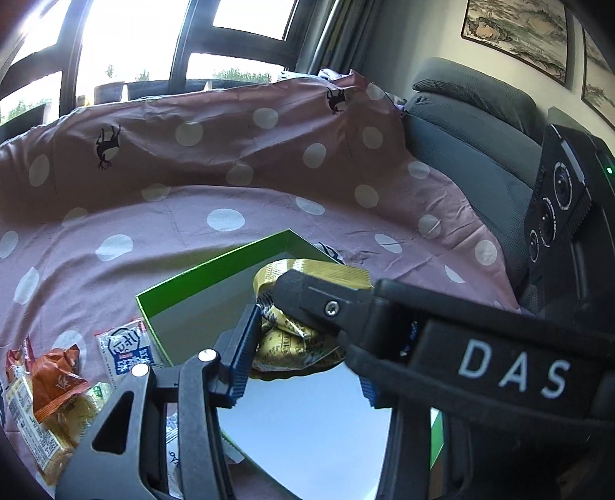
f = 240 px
How far into the scene is pixel (172,373), counting from the camera (inches)?
Answer:
2.7in.
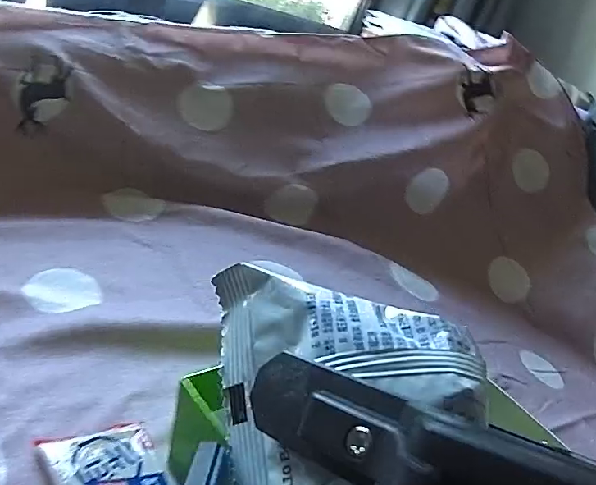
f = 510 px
How far into the scene is pixel (395,44), counting from the camera (inches)?
Answer:
28.4in.
